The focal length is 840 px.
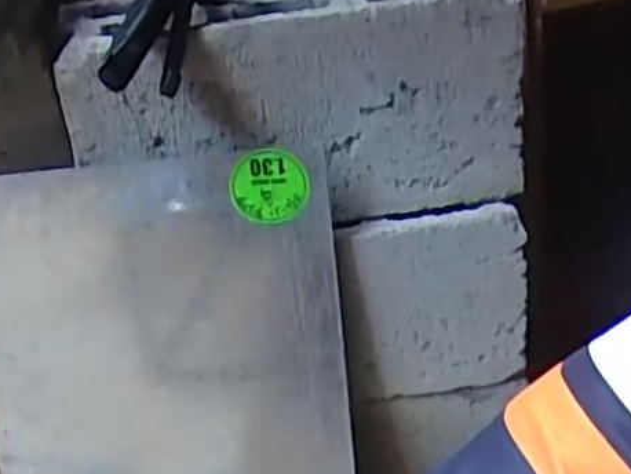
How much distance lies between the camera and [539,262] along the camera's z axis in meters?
1.19

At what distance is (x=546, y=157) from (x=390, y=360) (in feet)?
1.32

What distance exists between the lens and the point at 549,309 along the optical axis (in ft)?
3.98

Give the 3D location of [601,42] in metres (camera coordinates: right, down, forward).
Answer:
(0.341, -0.233, 1.008)

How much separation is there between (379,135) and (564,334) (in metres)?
0.60

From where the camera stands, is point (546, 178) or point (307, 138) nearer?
point (307, 138)

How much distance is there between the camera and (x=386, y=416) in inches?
35.53

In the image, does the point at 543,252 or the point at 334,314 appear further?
the point at 543,252

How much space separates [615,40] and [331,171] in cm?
46.0

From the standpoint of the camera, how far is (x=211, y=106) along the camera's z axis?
28.31 inches

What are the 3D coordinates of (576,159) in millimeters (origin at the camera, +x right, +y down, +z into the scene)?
(342, -102, 1111)

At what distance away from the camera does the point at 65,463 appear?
855 millimetres

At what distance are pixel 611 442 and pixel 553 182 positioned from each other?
0.86 meters

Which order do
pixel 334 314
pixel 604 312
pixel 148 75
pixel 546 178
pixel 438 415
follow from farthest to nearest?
pixel 604 312, pixel 546 178, pixel 438 415, pixel 334 314, pixel 148 75

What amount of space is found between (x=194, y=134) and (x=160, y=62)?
73 mm

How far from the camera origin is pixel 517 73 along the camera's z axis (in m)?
0.74

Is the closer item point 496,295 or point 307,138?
point 307,138

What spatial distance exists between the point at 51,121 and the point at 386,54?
0.29 meters

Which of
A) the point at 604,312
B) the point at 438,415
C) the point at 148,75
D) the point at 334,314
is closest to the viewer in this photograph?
the point at 148,75

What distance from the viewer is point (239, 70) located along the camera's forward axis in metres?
0.70

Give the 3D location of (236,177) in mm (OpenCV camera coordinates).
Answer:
(-69, -52, 729)

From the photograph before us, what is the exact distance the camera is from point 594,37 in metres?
1.00

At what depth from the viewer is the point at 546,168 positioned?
3.632 ft
